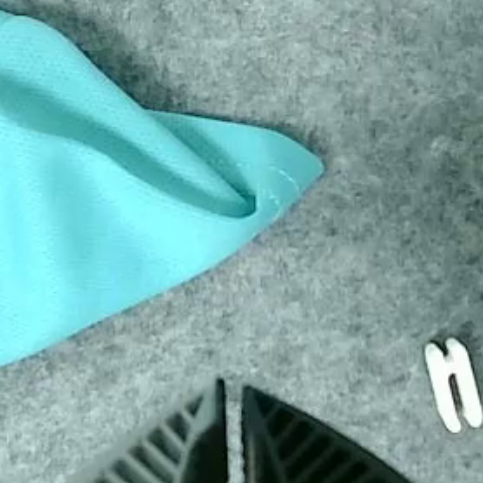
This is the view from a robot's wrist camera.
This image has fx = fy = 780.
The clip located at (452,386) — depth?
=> 18.7 cm or so.
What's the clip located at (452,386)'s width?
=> It measures about 1.0 cm.
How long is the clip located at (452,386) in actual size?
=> My estimate is 1.9 cm.
